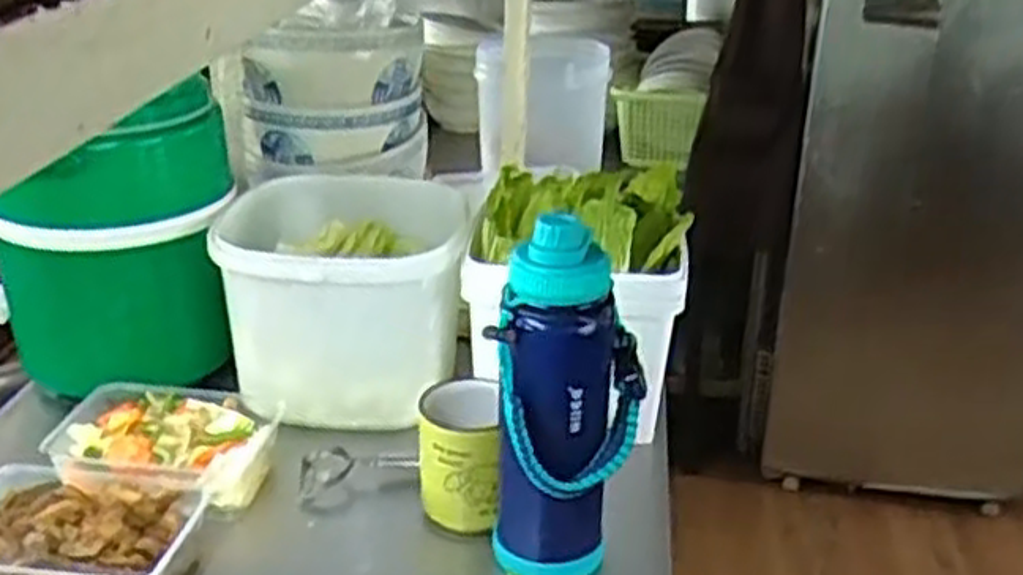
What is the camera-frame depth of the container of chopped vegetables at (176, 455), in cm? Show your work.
Edge pixels: (60, 421), (271, 469)
Physical size across the view ≈ 18.0 cm
Size in the image = √((271 - 60)² + (469 - 421)²) = 216 px
Focal length ≈ 1090 px
Distance = focal length · physical size / size in the image = 1090 · 18.0 / 216 = 90.8 cm
